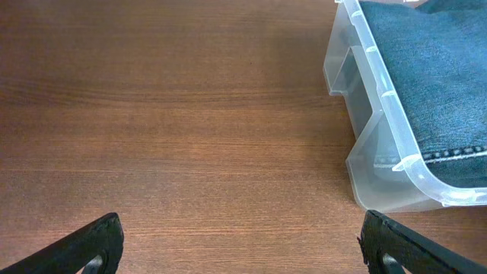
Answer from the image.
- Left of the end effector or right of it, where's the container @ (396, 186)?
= right
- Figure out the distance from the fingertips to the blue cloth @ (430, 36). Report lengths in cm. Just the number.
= 27
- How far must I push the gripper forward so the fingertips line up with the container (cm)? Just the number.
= 10
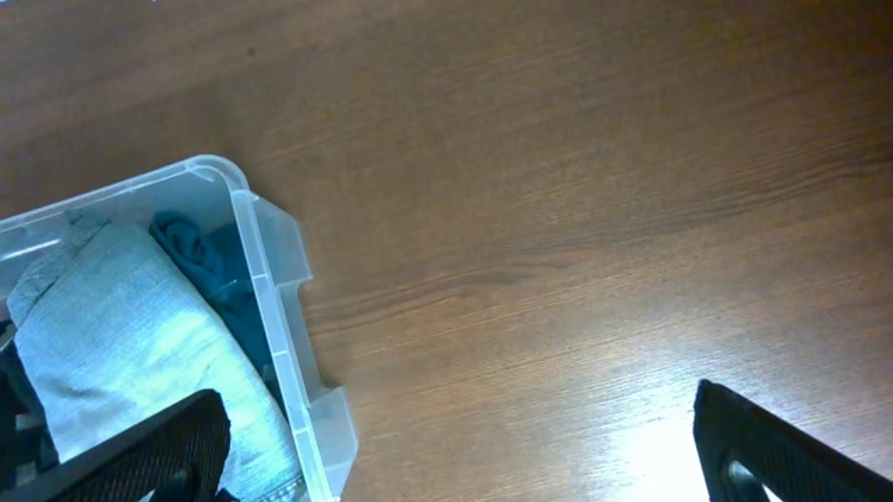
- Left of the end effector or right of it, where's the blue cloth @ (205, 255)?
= left
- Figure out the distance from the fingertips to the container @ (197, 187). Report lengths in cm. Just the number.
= 30
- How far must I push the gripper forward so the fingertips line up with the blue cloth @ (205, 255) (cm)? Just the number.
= 24
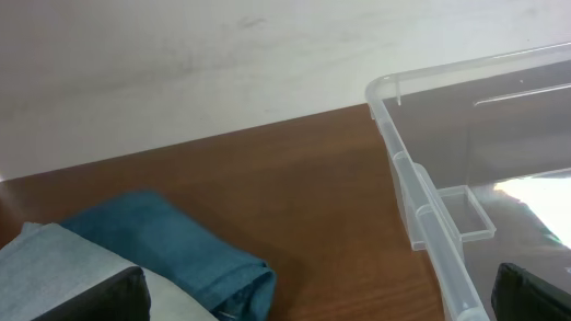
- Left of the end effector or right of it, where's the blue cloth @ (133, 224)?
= left
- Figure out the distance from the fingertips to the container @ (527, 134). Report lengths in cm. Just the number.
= 33
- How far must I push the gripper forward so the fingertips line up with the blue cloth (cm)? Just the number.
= 21
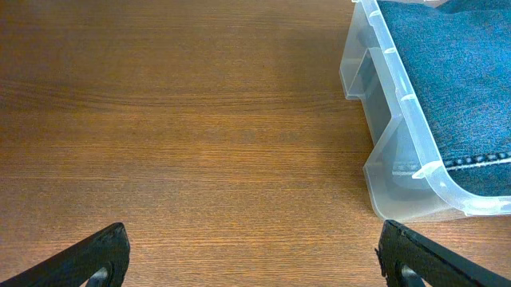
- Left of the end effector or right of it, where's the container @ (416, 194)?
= right
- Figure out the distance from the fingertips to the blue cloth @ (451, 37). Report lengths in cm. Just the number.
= 27
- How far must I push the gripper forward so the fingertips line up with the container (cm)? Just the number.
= 10
